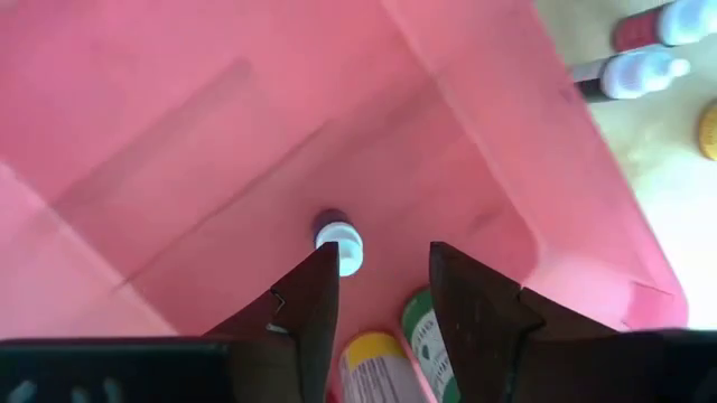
| alignment offset from the gripper's centerline to the green-labelled bottle at pixel (424, 335) | Right by 18 millimetres / down by 51 millimetres |
